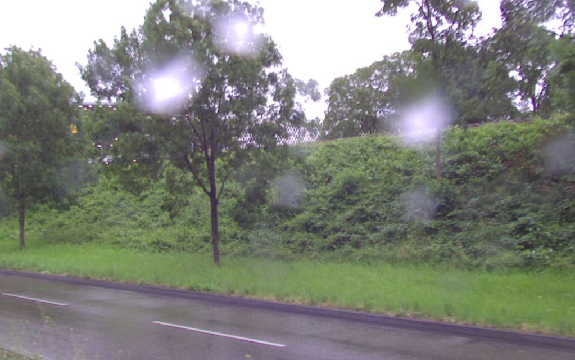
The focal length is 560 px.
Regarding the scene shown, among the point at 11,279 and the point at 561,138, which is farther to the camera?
the point at 561,138

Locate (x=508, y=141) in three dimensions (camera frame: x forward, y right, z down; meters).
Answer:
(23.17, 8.95, -1.49)

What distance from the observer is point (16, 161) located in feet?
83.7

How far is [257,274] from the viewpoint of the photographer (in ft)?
51.3

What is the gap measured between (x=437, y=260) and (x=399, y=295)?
5715 mm

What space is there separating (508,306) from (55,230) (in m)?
31.7

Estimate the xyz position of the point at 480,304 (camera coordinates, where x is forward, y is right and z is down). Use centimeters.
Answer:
(1070, 368, 231)

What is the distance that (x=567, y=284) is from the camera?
1299 centimetres

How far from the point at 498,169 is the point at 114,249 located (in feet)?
55.3

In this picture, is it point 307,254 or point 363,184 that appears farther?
point 363,184

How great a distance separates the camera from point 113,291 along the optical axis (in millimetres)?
15311

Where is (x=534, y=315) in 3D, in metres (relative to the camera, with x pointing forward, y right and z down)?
(9.21, 4.04, 2.16)

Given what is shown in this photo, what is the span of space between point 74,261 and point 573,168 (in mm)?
18451

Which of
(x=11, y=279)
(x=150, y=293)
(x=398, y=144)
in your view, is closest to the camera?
(x=150, y=293)

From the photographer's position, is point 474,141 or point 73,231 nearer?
point 474,141

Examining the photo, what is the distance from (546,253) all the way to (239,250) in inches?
453

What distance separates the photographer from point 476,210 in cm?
1928

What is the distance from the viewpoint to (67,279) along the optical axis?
17.2m

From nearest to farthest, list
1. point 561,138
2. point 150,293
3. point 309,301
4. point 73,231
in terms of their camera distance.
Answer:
point 309,301
point 150,293
point 561,138
point 73,231

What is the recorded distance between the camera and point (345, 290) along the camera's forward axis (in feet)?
39.2

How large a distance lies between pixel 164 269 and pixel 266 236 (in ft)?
18.3

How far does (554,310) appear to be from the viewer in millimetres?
9596

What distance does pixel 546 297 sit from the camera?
11399 millimetres
